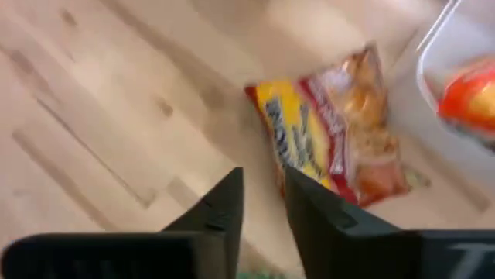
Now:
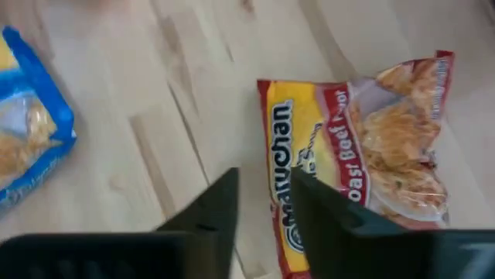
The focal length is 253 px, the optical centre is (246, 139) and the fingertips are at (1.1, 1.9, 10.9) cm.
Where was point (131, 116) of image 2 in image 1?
[14, 131]
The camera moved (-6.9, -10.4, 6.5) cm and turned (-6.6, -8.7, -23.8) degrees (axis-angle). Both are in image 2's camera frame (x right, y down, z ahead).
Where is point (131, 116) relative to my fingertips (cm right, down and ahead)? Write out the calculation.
Same point in image 1: (14, 131)
Lens distortion: small
Corrected for the turn = (14, 131) rotated by (6.6, 8.7, 23.8) degrees = (96, 27)
Disparity in y = 27 − 116 = -89 px
Pixels from centre = 27 − 139 = -112 px
Depth = (focal length × move down − pixels from centre × move ahead) ÷ disparity = (253 × (-10.4) − (-112) × 6.5) ÷ (-89) = (-2631.2 − (-728)) ÷ (-89) = -1903.2 ÷ (-89) = 21.4 cm
Right of the camera = (x − centre x) × depth ÷ focal length = (131 − 246) × 21.4 ÷ 253 = -9.7 cm
Down from the camera = (y − centre y) × depth ÷ focal length = (116 − 139) × 21.4 ÷ 253 = -1.9 cm
Offset = (right, down, depth) − fingertips = (-9.7, -1.9, 21.4) − (1.1, 1.9, 10.9) = (-10.8, -3.8, 10.5) cm
Between the fingers? no
